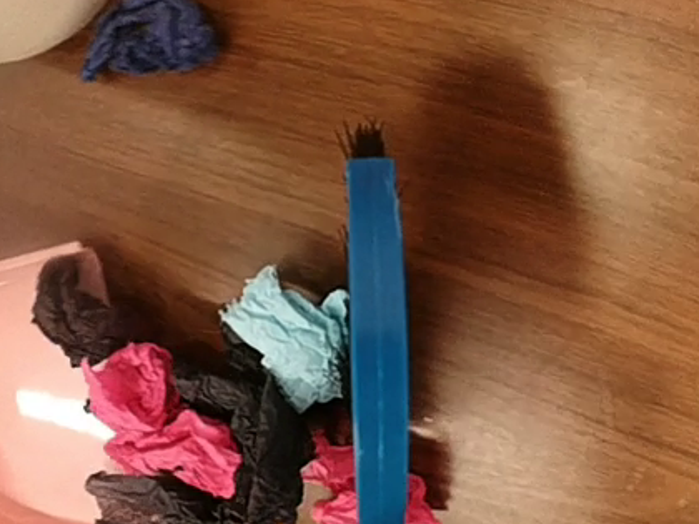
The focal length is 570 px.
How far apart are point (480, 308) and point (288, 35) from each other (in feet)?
0.328

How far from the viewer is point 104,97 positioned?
0.619ft

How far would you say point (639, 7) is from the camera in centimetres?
12.8

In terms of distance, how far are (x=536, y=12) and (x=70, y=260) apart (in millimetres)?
181

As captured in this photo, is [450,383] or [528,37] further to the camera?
[450,383]

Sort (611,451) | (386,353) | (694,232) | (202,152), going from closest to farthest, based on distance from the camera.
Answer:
(386,353), (694,232), (611,451), (202,152)

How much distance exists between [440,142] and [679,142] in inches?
2.65

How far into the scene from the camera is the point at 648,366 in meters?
0.148

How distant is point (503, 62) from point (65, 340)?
0.172 m

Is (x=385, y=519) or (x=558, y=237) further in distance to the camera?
(x=558, y=237)

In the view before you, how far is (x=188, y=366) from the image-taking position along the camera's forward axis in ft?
0.617

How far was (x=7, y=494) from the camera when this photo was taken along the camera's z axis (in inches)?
9.17

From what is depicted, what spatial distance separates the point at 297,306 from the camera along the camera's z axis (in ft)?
0.532

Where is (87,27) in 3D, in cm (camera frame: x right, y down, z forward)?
(-9.9, -8.9, 18.5)

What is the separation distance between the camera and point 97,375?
181mm

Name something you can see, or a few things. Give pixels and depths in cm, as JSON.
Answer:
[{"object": "dark blue wad", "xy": [150, 34], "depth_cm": 15.9}, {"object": "blue hand brush", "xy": [376, 380], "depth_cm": 7.4}, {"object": "light blue wad", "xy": [297, 338], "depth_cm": 16.2}]

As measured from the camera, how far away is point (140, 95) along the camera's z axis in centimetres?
18.3

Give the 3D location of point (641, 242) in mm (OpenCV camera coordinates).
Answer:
(81, -6, 142)
